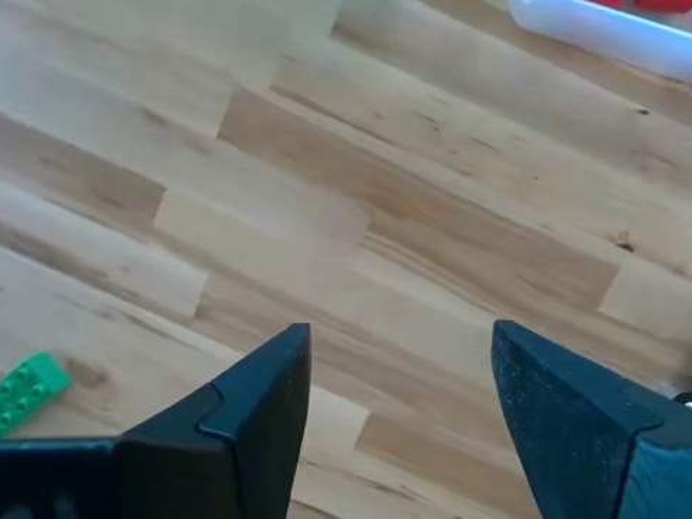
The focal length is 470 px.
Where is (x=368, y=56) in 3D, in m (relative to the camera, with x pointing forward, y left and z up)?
(0.311, -0.015, 0.136)

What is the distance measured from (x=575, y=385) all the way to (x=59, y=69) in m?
0.38

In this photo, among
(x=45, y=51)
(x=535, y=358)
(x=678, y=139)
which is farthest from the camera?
(x=45, y=51)

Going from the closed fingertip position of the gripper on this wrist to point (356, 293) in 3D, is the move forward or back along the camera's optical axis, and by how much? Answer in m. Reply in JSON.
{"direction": "forward", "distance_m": 0.221}

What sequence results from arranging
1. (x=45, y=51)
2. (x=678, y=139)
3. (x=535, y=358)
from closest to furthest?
(x=535, y=358) → (x=678, y=139) → (x=45, y=51)

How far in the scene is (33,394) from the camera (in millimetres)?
334

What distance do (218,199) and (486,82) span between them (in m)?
0.20

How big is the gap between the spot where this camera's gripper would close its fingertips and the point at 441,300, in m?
0.22

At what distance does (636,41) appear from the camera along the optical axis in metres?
0.26

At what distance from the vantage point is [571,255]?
12.44 inches

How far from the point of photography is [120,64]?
324 mm

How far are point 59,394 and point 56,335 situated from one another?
0.149 feet

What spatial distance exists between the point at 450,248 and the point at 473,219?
25 millimetres

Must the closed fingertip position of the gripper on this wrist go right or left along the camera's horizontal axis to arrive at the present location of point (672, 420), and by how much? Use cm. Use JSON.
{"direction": "right", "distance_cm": 2.9}

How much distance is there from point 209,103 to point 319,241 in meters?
0.12

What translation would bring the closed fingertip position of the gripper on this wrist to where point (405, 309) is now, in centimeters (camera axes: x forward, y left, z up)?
(22.0, -2.8, -1.6)

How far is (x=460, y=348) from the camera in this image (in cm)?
32.9

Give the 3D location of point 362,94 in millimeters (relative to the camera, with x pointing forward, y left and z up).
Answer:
(314, -12, 111)

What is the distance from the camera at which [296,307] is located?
1.097 feet

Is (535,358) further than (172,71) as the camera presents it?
No

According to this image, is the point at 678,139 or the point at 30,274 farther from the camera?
the point at 30,274

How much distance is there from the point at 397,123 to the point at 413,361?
0.17 metres

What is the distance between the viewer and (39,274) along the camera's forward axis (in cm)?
34.5

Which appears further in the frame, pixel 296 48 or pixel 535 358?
pixel 296 48

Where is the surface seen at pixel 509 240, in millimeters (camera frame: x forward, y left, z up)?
(318, -113, 13)

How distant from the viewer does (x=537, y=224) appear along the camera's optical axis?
1.034ft

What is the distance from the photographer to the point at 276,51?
31.5cm
